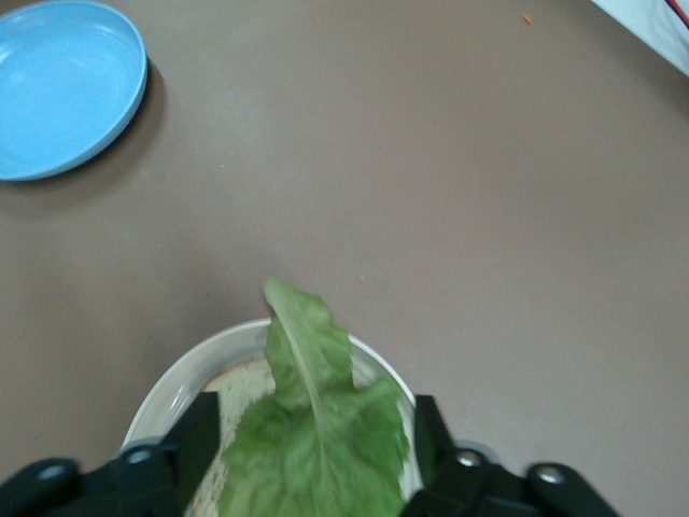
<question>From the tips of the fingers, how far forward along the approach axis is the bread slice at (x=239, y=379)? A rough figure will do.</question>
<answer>About 114mm.</answer>
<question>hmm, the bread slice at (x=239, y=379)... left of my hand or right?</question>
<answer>Left.</answer>
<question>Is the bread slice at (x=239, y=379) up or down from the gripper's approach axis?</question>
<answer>Down.</answer>
